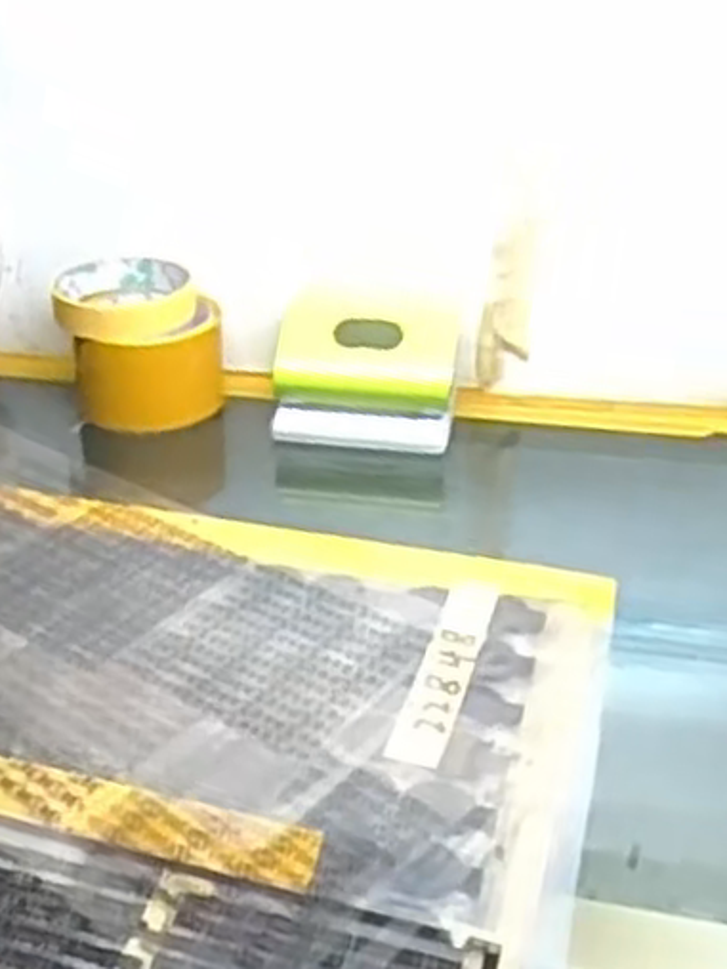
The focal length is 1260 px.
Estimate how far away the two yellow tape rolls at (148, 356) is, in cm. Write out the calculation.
Edges: (137, 256), (137, 434)
Real span ≈ 10.5 cm
Apparent span = 434 - 256 = 178 px
Depth = focal length × real span / apparent span = 1260 × 10.5 / 178 = 74.3 cm
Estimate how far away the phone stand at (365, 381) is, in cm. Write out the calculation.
Edges: (272, 369), (457, 369)
Real span ≈ 10.3 cm
Apparent span = 457 - 272 = 185 px
Depth = focal length × real span / apparent span = 1260 × 10.3 / 185 = 70.2 cm
